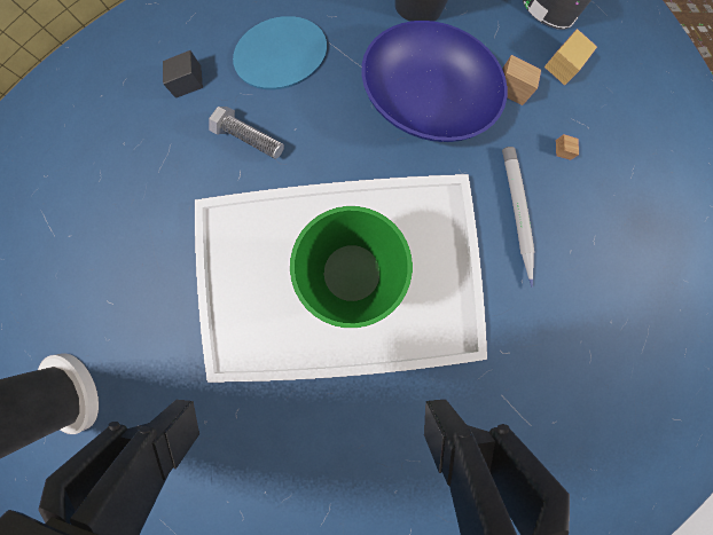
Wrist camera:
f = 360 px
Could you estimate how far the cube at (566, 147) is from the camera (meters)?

0.298 m

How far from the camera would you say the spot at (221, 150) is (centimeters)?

31.4 cm

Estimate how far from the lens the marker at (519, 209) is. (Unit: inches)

11.8 in

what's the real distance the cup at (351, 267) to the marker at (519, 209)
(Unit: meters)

0.161 m

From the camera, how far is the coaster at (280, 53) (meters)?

0.318 m

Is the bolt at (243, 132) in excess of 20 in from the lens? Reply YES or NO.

NO

